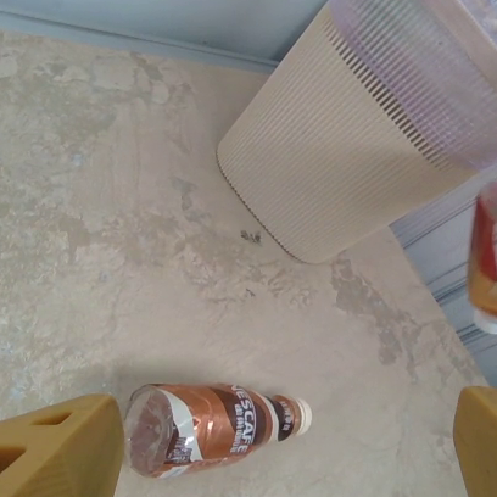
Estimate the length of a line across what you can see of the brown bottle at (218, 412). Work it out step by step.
Actual size ~ 5.2 cm
Edges: (218, 384), (218, 464)
Size in pixels = 464 - 384 = 80 px
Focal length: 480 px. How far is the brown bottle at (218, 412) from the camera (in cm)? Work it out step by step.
Distance from the camera = focal length * actual size / size in pixels = 480 * 5.2 / 80 = 31.2 cm
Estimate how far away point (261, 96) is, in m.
0.50
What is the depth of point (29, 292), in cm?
34.0
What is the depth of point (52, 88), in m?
0.46
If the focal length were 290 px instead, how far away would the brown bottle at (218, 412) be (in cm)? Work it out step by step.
Distance from the camera = focal length * actual size / size in pixels = 290 * 5.2 / 80 = 18.9 cm
